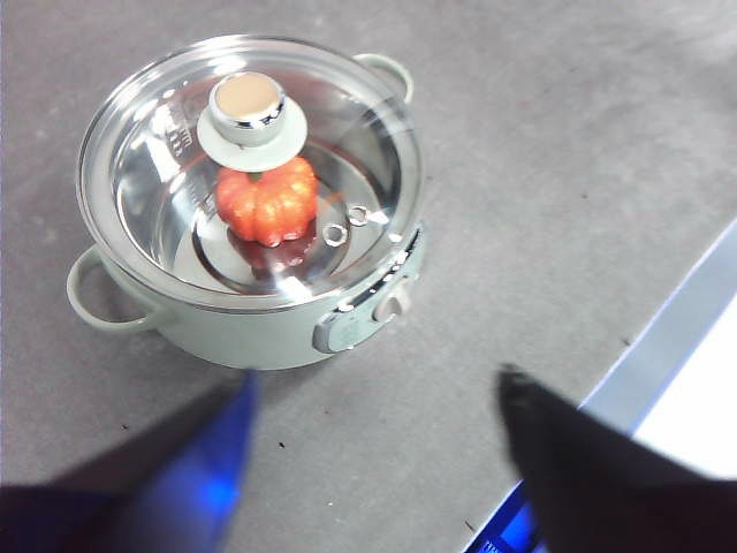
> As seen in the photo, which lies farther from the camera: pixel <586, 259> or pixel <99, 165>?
pixel <586, 259>
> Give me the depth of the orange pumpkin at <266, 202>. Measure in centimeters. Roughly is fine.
approx. 40 centimeters
